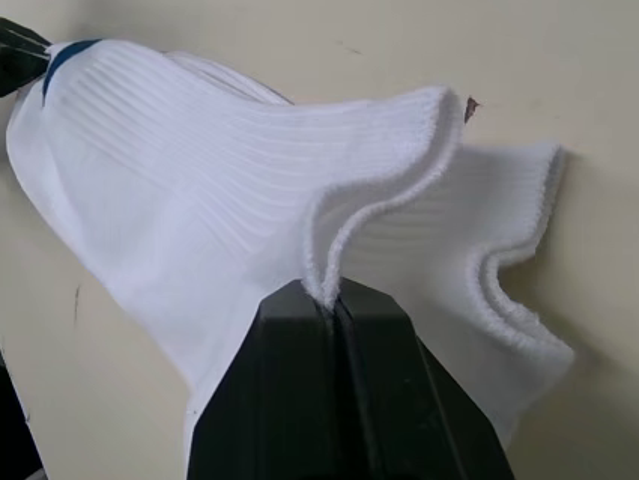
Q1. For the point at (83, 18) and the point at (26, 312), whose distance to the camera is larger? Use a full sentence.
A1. Of the pair the point at (83, 18) and the point at (26, 312), the one farther out is the point at (83, 18).

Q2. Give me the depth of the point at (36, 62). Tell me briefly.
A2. The depth of the point at (36, 62) is 22 cm.

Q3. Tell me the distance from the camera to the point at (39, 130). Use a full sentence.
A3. The distance between the lens and the point at (39, 130) is 21 cm.

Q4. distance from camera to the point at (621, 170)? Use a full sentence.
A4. Measured from the camera, the point at (621, 170) is 12 cm away.

